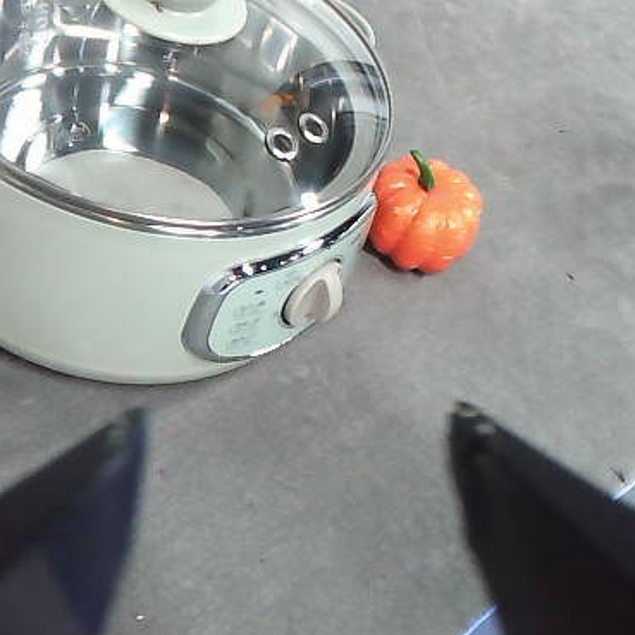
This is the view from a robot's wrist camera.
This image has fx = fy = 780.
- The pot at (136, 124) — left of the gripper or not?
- yes
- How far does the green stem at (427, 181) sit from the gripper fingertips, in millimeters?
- around 392 millimeters
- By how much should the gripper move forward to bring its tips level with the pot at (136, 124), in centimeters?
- around 38.5 centimeters
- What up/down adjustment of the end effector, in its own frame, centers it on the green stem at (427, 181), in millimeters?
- down by 50 millimeters
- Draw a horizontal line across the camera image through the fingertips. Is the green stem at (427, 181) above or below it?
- above
